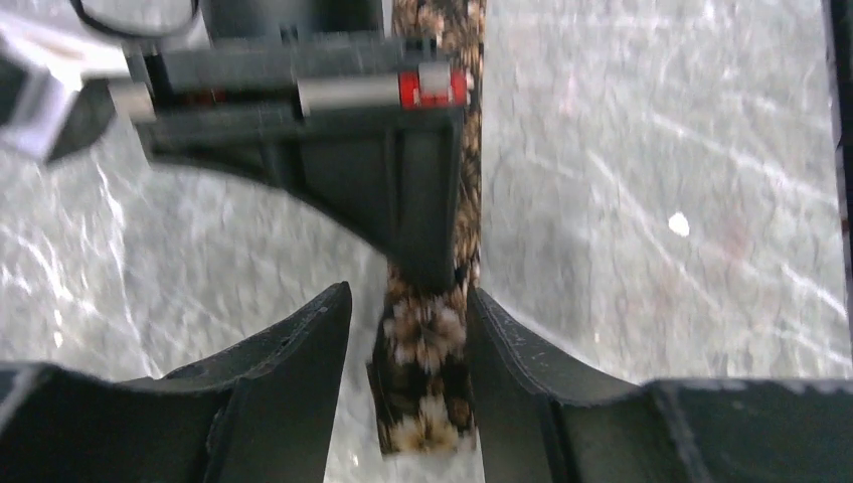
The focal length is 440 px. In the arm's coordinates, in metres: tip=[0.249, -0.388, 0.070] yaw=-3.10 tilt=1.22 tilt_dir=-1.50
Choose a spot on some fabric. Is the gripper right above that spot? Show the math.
Fabric: at (418, 366)
Where the gripper would land: (415, 309)
Offset right in the image ≈ 0.002 m
Offset up in the image ≈ -0.022 m
Image right, in the arm's axes = (cos(yaw), sin(yaw)) = (cos(-3.10), sin(-3.10)) = (-0.999, -0.042)
Image up, in the arm's axes = (-sin(yaw), cos(yaw)) = (0.042, -0.999)
Move = offset right × image right + offset up × image up = 0.002 × (-0.999, -0.042) + (-0.022) × (0.042, -0.999) = (-0.003, 0.022) m
New position = tip + move = (0.249, -0.388) + (-0.003, 0.022) = (0.246, -0.366) m
Distance to move = √((-0.003)² + 0.022²) = 0.022 m
Lined up (within 0.02 m)? 0.022 ≥ 0.02, so no
